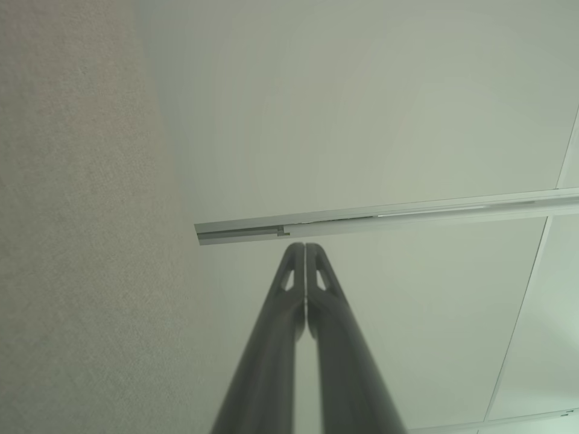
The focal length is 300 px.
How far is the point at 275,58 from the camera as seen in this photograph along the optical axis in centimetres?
65.2

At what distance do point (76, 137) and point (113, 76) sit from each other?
0.301ft

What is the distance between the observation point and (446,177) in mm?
756

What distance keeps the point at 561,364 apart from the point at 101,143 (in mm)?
1580

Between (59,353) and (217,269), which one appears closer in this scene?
(59,353)

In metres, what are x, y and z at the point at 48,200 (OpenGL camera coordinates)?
(-0.154, 0.010, -0.194)

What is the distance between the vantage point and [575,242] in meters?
0.825

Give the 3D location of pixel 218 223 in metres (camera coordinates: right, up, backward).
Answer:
(-0.188, -0.020, -0.803)

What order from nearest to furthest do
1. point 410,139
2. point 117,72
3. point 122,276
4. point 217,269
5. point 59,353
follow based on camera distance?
point 59,353 < point 122,276 < point 117,72 < point 410,139 < point 217,269

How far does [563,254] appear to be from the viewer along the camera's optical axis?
0.840 metres

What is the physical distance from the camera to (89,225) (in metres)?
0.227

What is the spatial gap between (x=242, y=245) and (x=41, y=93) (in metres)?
0.655

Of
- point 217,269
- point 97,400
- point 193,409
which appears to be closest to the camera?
point 97,400

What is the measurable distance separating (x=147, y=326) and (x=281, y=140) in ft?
1.760

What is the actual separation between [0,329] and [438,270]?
94.1cm

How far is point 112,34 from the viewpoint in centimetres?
29.3

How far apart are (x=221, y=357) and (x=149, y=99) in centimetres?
37.9

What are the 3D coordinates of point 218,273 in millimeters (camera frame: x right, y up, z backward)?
(-204, -165, -858)

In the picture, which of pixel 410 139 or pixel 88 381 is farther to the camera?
pixel 410 139

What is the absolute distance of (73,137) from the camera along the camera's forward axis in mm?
222

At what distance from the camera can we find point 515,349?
98.6cm

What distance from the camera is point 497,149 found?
727mm

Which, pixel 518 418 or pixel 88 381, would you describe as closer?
pixel 88 381
